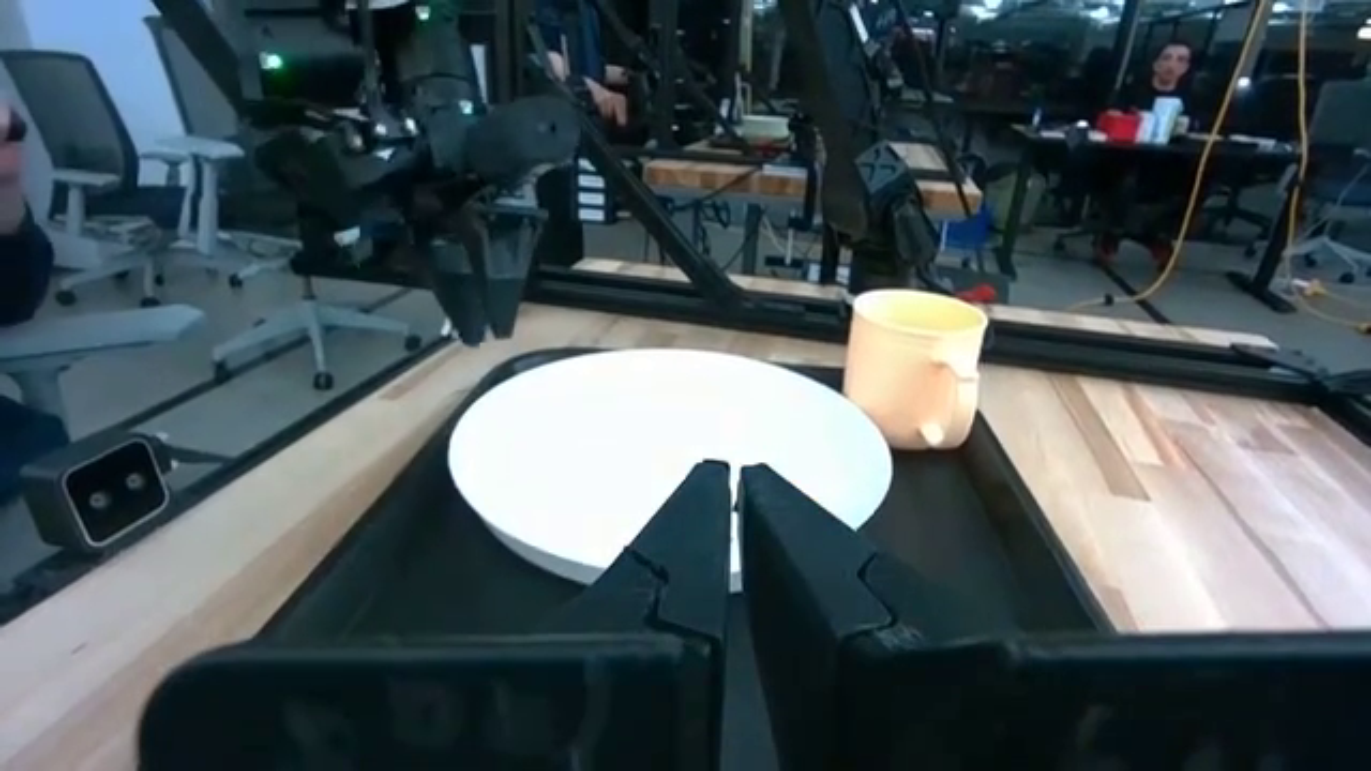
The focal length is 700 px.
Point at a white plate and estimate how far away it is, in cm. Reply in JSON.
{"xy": [579, 446], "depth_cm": 44.7}
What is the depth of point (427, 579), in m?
0.345
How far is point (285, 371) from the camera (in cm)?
253.0
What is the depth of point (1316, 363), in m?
0.592
